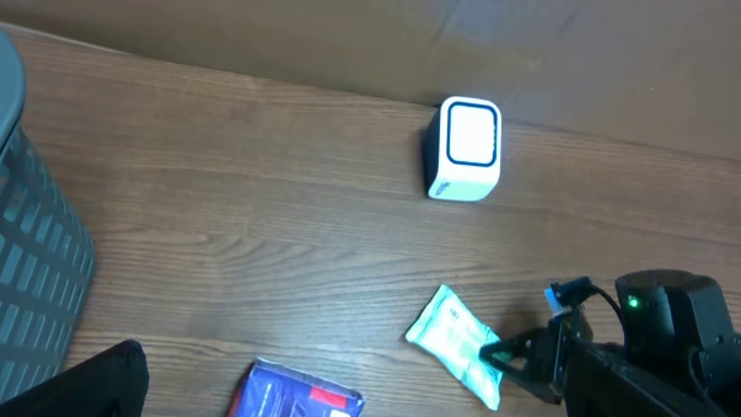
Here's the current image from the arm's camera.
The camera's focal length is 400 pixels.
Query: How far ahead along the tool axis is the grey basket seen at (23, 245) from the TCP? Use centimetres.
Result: About 17.8 centimetres, forward only.
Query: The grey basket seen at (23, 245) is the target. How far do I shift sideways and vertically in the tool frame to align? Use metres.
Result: The gripper should go 0.236 metres left and 0.068 metres down.
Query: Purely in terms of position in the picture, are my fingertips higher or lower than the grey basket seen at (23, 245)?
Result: The fingertips are lower in the picture.
